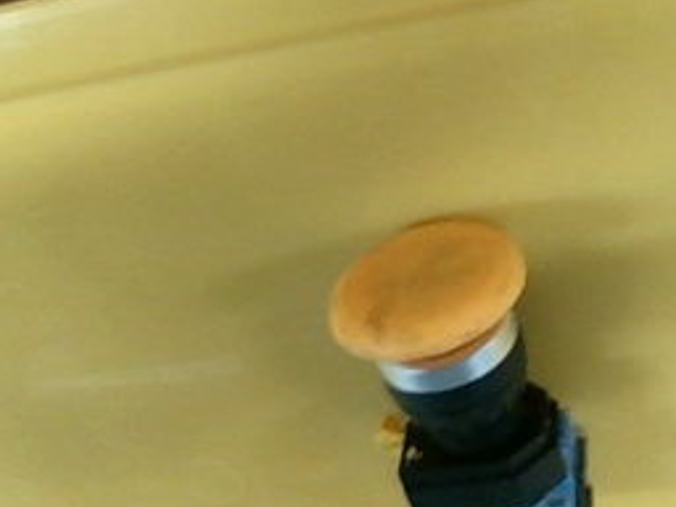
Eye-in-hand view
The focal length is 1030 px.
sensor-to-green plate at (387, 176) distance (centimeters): Can't see any green plate.
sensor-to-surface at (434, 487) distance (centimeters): 20.9
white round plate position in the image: Can't see any white round plate.
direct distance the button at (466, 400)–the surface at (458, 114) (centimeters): 5.5
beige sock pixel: Beige sock not visible.
